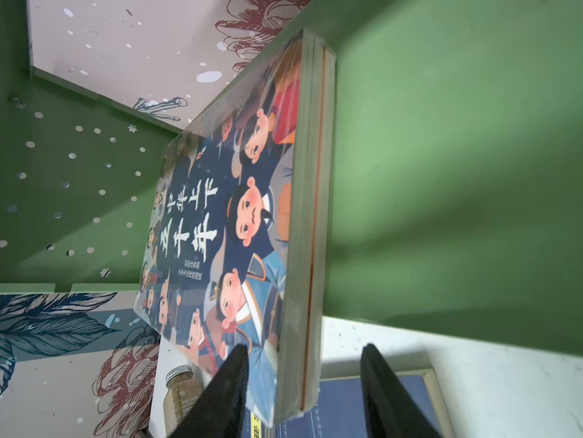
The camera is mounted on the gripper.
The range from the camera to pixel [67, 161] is 27 cm.
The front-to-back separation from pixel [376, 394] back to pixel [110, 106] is 22 cm.
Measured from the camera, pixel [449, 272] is 8 cm away.
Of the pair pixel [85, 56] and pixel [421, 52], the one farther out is pixel [85, 56].
